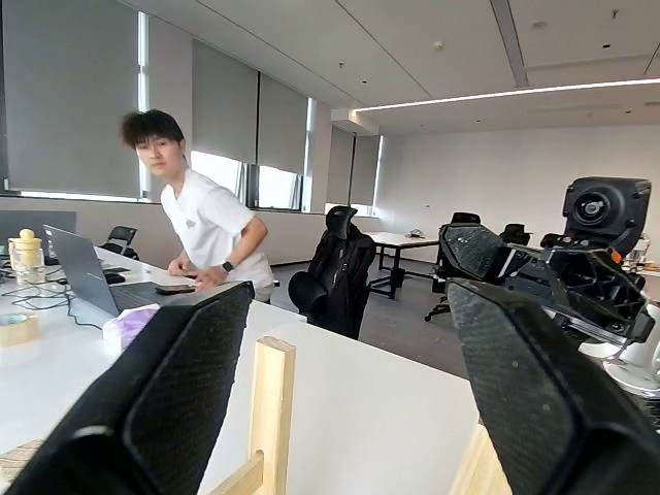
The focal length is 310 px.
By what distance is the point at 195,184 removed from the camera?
4.129ft

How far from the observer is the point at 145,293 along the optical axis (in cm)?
107.6

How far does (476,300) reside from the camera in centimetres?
8.1

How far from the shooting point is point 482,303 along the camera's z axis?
3.07 inches

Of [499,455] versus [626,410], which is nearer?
[626,410]

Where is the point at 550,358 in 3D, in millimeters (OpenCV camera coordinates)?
(38, 16, 57)

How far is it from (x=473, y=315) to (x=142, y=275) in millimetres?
1453

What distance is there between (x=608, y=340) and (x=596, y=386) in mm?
194

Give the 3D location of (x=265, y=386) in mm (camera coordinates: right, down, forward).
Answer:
(-58, 92, 244)

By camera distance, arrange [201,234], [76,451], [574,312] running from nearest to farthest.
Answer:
[76,451] → [574,312] → [201,234]

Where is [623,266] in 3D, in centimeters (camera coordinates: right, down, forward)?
(18.7, -0.1, 20.6)

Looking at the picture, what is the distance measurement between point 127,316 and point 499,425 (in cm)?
81.0

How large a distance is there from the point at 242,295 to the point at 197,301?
2.4 cm

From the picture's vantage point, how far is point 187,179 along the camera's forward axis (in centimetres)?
126.0

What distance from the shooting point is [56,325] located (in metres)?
0.778

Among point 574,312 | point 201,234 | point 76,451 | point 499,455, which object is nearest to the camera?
point 76,451

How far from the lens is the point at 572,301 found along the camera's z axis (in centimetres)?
19.3

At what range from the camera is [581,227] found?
237 millimetres

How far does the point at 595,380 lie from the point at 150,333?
0.082 metres

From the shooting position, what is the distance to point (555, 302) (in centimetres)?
19.3

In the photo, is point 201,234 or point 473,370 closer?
point 473,370

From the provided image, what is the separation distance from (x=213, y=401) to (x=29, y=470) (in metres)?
0.035

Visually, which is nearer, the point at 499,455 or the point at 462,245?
the point at 499,455
